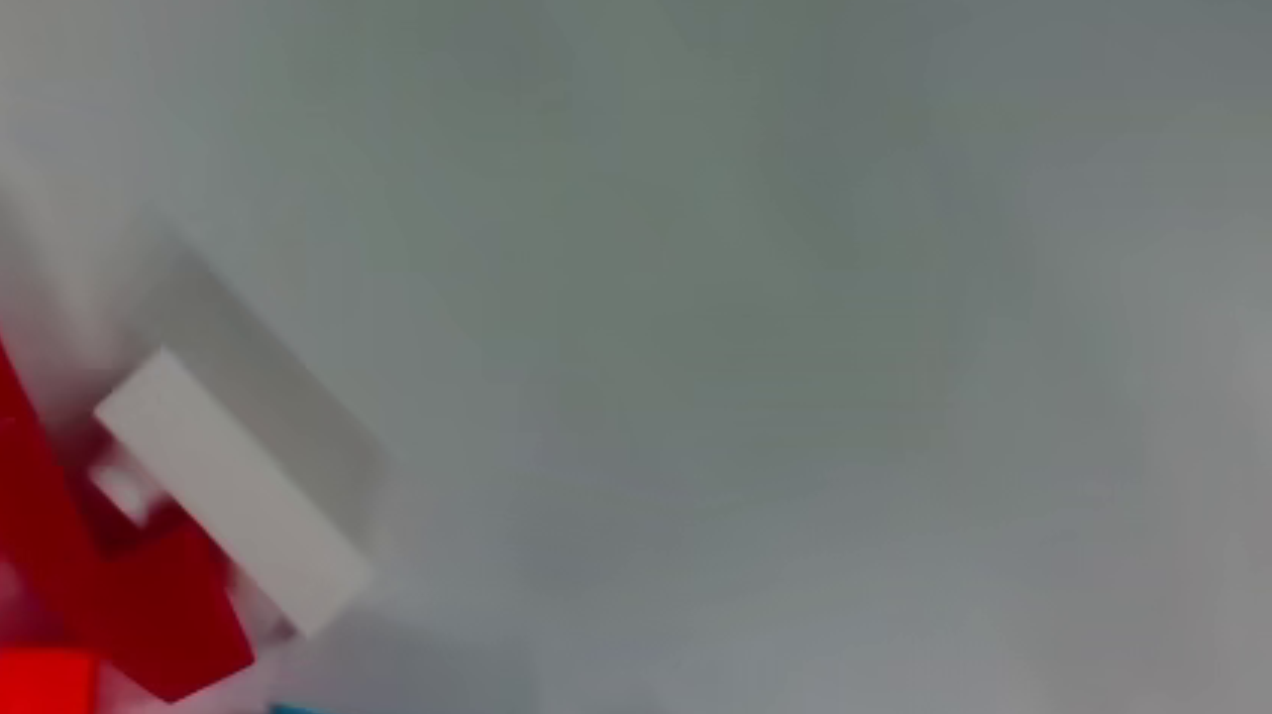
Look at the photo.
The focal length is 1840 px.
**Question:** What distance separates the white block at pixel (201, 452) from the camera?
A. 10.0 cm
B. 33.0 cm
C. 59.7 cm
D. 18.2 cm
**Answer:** D.

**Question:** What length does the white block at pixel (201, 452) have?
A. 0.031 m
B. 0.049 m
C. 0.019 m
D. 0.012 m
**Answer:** A.

